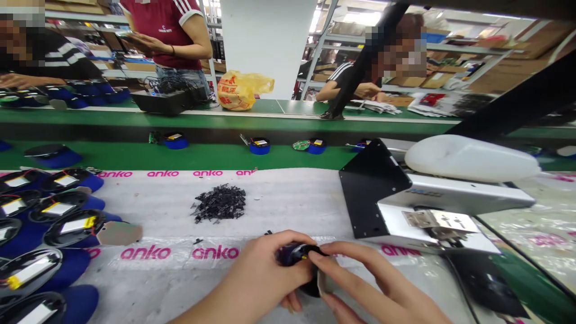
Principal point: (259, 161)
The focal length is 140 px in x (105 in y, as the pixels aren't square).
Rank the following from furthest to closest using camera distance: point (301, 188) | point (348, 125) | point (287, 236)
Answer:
point (348, 125) > point (301, 188) > point (287, 236)

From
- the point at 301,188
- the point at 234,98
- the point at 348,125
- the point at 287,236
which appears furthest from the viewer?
the point at 348,125

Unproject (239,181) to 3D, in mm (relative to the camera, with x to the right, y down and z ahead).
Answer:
(-43, 59, 308)

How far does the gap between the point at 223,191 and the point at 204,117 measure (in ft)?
1.659

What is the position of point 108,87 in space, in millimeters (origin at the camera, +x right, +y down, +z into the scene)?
(-655, -422, 606)

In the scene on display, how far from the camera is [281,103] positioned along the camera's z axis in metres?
1.690

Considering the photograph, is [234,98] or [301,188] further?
[234,98]

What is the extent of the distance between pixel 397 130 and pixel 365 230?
3.007 ft

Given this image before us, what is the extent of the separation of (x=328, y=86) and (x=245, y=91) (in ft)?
1.884

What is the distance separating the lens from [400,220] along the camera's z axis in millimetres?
190

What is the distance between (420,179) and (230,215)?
271 mm

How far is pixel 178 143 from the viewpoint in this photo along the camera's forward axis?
15.61 inches

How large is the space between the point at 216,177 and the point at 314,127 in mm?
588

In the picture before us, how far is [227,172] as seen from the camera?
325 millimetres

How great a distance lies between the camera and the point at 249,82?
0.580m

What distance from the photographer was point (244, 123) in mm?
645

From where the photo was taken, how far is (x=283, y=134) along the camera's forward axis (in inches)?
28.82

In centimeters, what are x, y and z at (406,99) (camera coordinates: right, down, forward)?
(184.0, -102.1, 176.2)

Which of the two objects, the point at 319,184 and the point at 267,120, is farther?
the point at 267,120

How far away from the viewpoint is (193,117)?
2.009 ft

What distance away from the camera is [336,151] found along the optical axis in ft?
1.472

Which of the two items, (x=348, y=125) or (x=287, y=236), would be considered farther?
(x=348, y=125)

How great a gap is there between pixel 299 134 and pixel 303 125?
7.0cm
